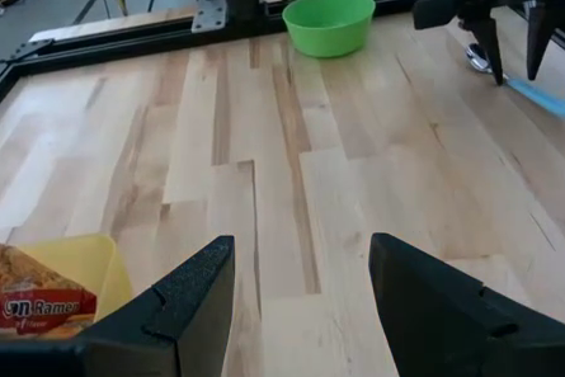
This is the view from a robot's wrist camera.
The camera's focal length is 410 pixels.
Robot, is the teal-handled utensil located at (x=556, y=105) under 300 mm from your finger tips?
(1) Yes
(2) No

2

